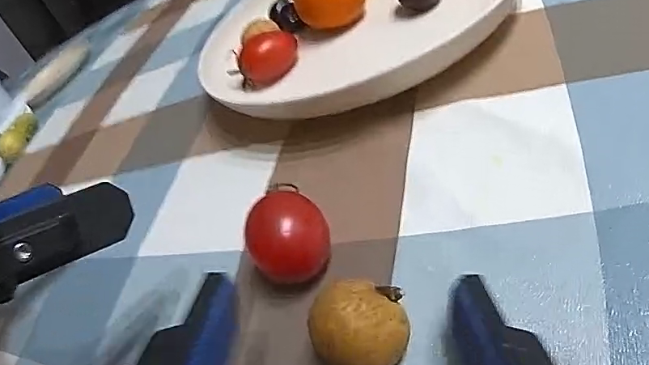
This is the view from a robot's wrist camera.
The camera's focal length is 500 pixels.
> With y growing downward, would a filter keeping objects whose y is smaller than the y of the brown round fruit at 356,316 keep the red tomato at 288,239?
yes
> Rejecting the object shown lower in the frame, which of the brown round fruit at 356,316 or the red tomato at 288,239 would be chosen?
the red tomato
